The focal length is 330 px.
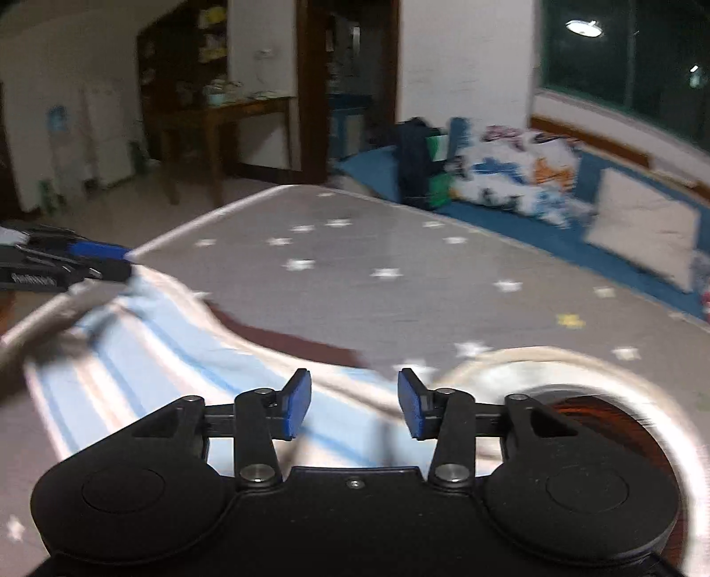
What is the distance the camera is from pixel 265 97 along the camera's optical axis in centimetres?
221.3

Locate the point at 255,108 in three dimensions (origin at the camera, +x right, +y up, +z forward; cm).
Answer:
(-68.7, 131.0, 202.4)

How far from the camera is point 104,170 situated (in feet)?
7.928

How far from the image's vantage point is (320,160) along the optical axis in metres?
2.435

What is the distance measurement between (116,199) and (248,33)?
1609mm

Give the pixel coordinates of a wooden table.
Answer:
(231, 116)

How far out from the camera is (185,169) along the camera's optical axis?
2.297 meters

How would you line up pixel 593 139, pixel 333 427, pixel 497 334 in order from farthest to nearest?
pixel 593 139 → pixel 497 334 → pixel 333 427

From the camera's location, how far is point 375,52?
9.844 ft

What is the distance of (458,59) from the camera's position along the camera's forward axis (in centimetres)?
143.4

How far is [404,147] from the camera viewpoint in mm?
1183

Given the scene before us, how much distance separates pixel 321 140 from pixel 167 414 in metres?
2.862

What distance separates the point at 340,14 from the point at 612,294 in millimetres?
3998

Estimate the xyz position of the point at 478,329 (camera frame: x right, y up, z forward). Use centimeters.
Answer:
(9.7, -2.6, 25.0)

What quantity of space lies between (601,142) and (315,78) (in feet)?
6.690

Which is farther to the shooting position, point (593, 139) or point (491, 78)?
point (491, 78)

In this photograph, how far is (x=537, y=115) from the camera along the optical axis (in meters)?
1.263

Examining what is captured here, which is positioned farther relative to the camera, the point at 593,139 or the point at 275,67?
the point at 275,67
